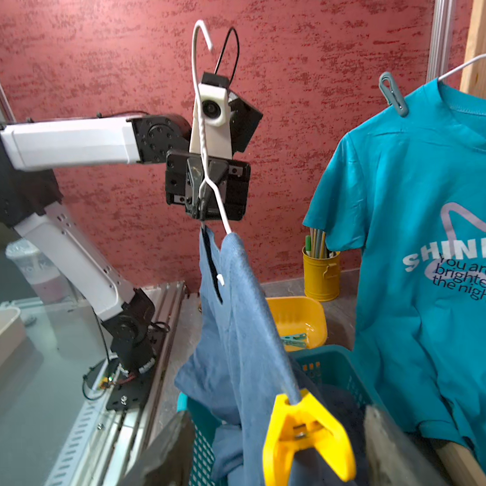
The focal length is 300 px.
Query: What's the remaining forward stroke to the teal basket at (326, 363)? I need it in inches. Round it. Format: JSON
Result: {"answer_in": 11}
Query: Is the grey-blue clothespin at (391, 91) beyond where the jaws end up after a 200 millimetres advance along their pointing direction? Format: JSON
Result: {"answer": true}
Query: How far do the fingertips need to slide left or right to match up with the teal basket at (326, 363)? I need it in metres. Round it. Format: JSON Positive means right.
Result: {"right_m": 0.08}
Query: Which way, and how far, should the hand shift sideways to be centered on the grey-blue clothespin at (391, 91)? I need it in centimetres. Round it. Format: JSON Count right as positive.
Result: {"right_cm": 15}
